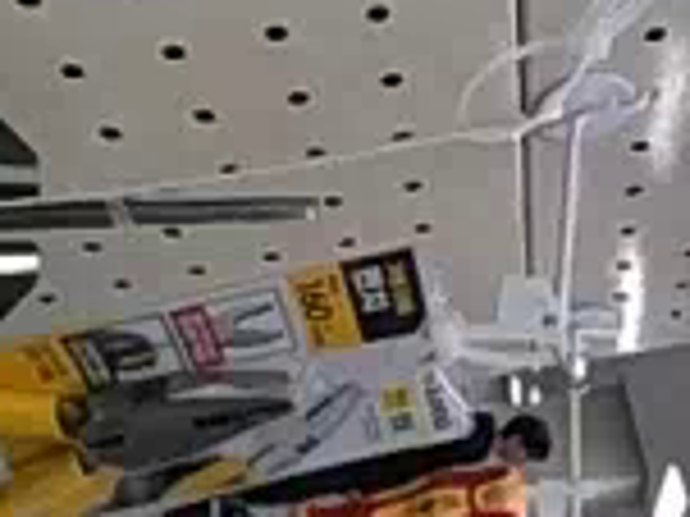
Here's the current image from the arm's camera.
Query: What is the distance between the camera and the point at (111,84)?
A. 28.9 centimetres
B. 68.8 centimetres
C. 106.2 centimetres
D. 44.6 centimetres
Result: A
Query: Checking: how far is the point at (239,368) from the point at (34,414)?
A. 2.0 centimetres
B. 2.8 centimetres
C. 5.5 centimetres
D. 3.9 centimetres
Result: C
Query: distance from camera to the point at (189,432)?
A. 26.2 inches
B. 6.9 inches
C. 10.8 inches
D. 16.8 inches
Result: C
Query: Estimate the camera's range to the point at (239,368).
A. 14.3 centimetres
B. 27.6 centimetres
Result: B
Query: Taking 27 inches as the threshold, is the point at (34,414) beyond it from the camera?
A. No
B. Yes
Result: A
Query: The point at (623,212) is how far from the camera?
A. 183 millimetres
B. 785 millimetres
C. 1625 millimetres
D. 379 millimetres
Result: D
